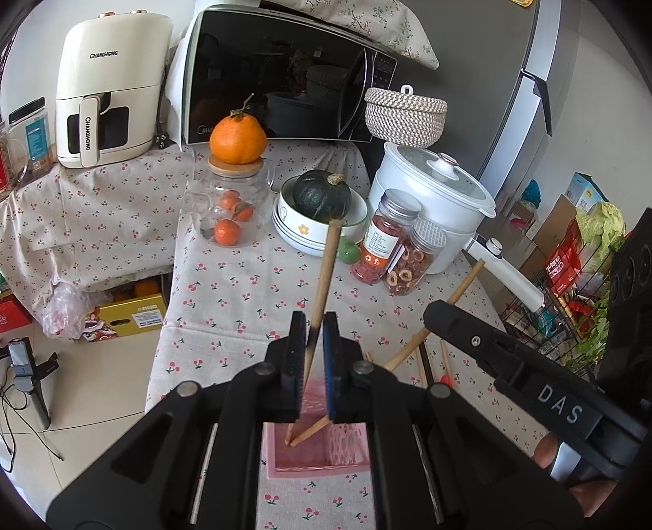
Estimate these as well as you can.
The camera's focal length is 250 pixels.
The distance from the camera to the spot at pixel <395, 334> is 13.2 in.
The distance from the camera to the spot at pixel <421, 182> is 13.1 in.
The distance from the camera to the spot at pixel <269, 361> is 3.4 in.
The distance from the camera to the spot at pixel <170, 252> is 19.0 in.
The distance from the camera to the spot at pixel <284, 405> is 2.6 in.
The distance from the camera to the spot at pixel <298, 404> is 2.6 in.
